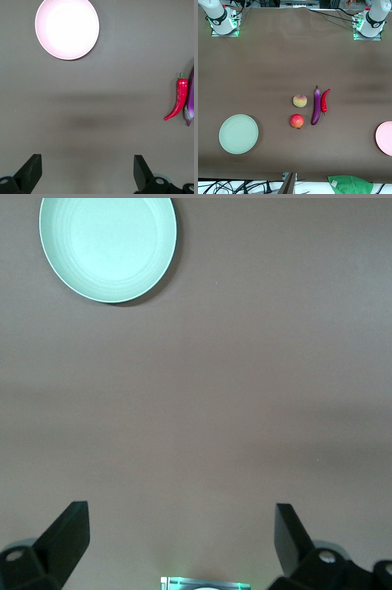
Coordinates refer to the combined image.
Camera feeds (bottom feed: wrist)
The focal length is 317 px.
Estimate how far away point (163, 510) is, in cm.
63.4
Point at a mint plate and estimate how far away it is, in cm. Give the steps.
Position in the image: (108, 247)
Opposite edges: (43, 251), (175, 251)
Size in pixels = 175 - 43 = 132 px
Real size: about 21.9 cm
Depth = focal length * real size / size in pixels = 317 * 21.9 / 132 = 52.6 cm
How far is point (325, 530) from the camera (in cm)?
62.4
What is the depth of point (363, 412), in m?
0.573
